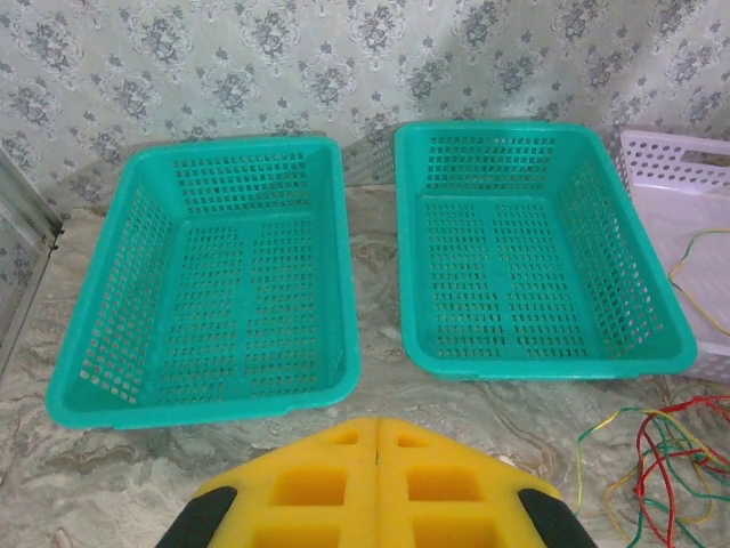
Taking 100 cm as the threshold, is the point at x=638, y=260 beyond it from the camera?
[A] Yes
[B] No

B

Depth of the point at x=692, y=193 from the viewer?
[A] 65 cm
[B] 119 cm

A

Give me the range from the camera to the point at x=384, y=224.
[A] 10 cm
[B] 34 cm
[C] 62 cm
[D] 19 cm

C

Need depth of the point at x=712, y=137 from the camera.
[A] 67 cm
[B] 37 cm
[C] 21 cm

A

Which is nearer in depth, the point at x=351, y=227 or the point at x=500, y=450?
[A] the point at x=351, y=227
[B] the point at x=500, y=450

B

Work out how far the point at x=692, y=193 is from the point at x=384, y=224.
[A] 15 cm
[B] 46 cm
[C] 26 cm
[D] 9 cm

B

Compute the depth of the point at x=339, y=101 in camera coordinates.
[A] 37 cm
[B] 55 cm
[C] 84 cm

B

Roughly how far is the point at x=638, y=260 from the point at x=712, y=137 in the actual scene?
[A] 37 cm
[B] 20 cm

A

